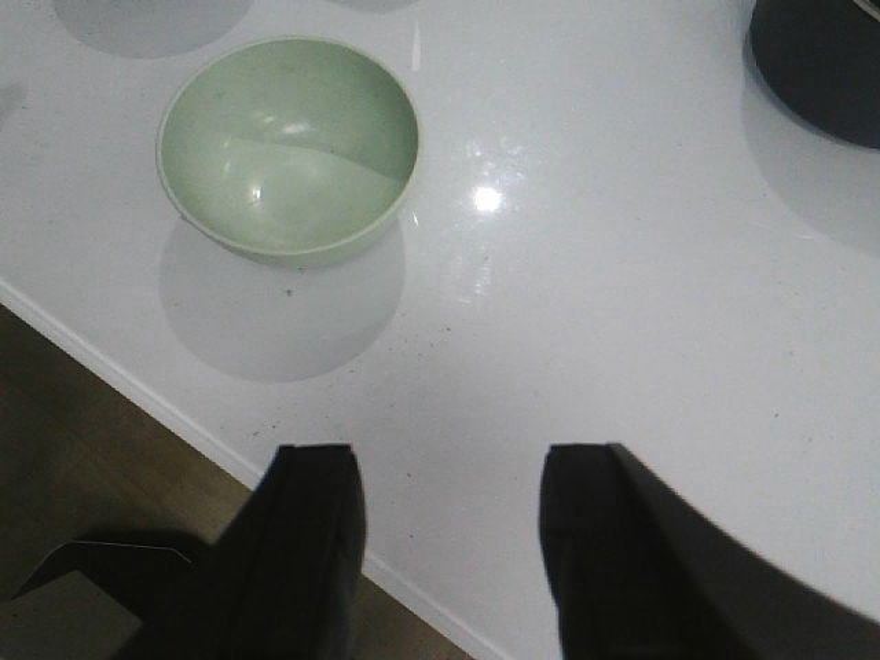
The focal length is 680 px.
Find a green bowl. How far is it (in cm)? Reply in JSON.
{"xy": [289, 147], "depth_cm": 41.4}
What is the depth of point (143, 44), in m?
0.441
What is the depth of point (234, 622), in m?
0.077
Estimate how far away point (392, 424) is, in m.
0.352
